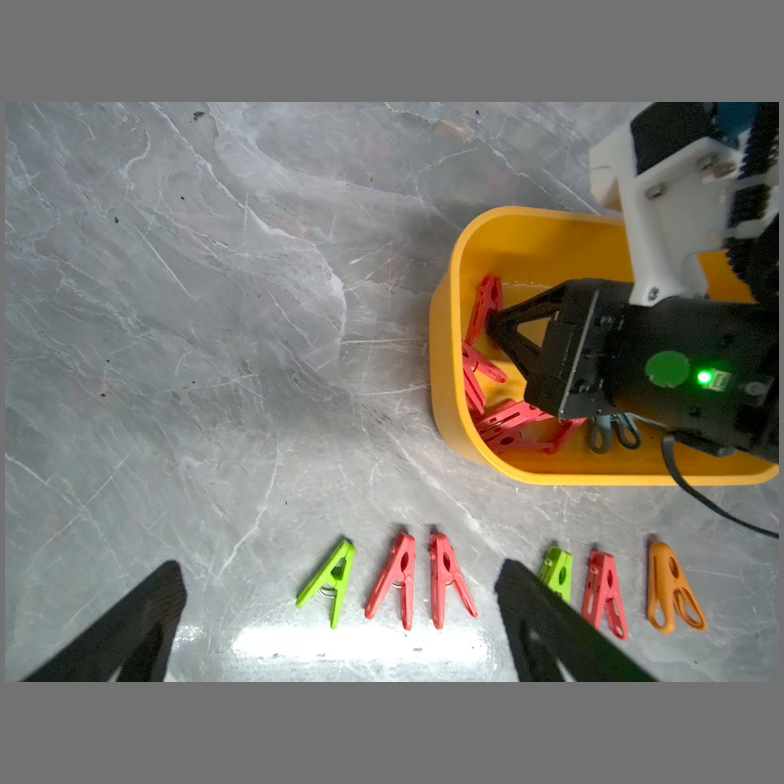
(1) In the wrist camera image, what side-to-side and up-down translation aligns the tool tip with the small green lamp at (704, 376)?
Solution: right 13.0 centimeters and up 4.0 centimeters
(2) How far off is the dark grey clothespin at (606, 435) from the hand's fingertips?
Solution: roughly 24.9 centimeters
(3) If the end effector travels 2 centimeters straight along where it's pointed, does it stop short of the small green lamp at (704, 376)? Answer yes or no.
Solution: yes
